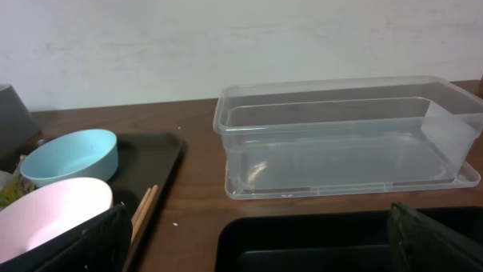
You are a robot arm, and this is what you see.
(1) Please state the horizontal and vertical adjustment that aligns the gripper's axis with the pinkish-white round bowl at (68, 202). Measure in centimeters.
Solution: Move the gripper 22.1 cm to the left and 13.1 cm down.
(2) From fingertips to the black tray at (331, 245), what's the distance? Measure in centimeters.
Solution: I'd put it at 20.1 cm.
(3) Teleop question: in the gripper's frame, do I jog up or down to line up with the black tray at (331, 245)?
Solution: For pointing at the black tray at (331, 245), the required vertical shift in the tool frame is down.
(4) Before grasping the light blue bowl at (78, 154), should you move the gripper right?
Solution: Nope.
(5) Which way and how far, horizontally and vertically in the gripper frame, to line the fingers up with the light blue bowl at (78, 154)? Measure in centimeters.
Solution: The alignment correction needed for the light blue bowl at (78, 154) in the gripper's frame is 28.2 cm to the left and 13.2 cm down.
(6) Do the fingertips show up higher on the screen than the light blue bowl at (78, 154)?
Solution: Nope.
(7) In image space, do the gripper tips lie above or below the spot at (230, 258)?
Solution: The gripper tips appear above the spot at (230, 258) in the image.
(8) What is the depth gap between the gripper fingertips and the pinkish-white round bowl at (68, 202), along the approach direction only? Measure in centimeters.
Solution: Approx. 17.0 cm.
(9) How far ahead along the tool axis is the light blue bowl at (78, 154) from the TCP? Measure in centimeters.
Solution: 28.6 cm ahead.
